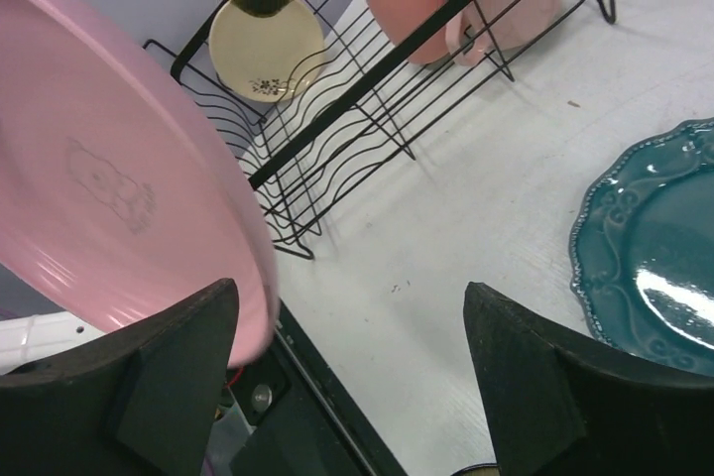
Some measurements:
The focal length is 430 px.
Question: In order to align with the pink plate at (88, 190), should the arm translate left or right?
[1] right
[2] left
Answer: [2] left

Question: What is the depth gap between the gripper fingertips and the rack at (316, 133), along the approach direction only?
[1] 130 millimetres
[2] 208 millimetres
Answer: [2] 208 millimetres

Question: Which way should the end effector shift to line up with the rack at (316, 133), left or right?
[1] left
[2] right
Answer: [1] left

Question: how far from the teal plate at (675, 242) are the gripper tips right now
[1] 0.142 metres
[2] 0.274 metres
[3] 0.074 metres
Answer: [2] 0.274 metres

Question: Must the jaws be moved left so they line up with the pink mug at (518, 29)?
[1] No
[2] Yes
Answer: [1] No

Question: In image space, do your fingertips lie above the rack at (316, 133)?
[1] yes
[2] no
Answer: [2] no

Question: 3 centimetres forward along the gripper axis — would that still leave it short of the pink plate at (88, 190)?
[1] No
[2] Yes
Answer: [2] Yes

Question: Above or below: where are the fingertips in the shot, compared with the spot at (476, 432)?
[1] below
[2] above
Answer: [2] above

